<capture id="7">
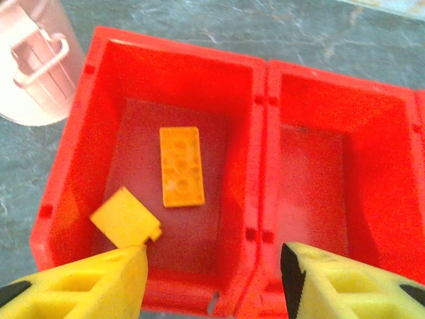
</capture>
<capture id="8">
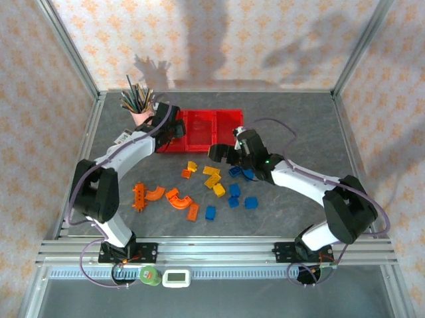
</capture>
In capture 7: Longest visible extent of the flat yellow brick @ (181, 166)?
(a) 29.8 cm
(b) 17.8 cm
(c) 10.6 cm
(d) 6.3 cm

(d)

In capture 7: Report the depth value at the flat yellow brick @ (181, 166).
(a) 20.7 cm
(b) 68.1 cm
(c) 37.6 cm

(a)

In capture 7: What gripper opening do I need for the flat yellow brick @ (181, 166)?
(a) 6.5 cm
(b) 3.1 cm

(b)

